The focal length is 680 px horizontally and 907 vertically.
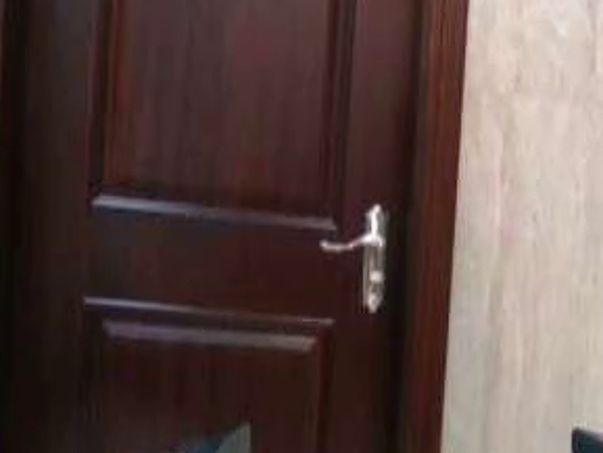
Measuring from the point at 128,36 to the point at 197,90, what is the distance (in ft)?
0.45

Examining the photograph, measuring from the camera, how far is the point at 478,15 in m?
1.16

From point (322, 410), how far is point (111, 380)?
1.239ft

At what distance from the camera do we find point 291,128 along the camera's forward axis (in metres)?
1.25

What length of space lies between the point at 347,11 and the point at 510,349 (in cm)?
54.6

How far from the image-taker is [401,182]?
4.093ft

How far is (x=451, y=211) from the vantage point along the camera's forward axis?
1.14 meters

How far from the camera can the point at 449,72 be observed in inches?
44.81

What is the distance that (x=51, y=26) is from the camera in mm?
1239

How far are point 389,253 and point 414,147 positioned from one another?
16.0 cm

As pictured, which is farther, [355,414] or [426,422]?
[355,414]

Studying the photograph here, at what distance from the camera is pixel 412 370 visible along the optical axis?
45.25 inches

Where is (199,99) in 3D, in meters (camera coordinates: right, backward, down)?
(-0.179, -1.250, -0.172)

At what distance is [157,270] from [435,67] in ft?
1.84

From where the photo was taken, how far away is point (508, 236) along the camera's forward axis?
1165mm

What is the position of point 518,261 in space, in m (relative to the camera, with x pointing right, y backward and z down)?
(0.385, -1.166, 0.047)

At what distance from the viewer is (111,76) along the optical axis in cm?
124.6

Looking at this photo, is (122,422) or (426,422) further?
(122,422)

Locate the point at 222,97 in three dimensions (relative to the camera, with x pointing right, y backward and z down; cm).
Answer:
(-13.8, -125.0, -17.6)

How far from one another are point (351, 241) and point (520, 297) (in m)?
0.32

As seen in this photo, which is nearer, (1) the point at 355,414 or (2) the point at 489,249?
(2) the point at 489,249
